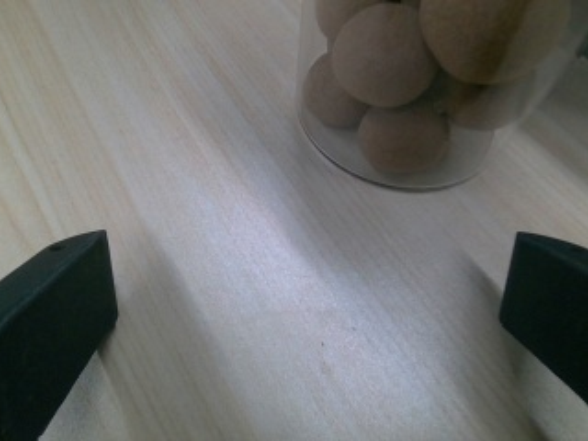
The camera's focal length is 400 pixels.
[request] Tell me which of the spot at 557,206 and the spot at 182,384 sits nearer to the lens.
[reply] The spot at 182,384
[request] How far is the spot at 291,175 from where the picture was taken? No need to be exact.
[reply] Around 128 mm
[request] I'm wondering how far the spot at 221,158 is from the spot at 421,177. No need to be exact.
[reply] Around 63 mm
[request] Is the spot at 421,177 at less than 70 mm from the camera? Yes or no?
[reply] No
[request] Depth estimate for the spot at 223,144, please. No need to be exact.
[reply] Around 132 mm
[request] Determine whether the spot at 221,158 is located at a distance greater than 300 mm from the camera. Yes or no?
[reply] No
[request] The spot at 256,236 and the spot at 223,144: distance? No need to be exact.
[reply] Around 36 mm
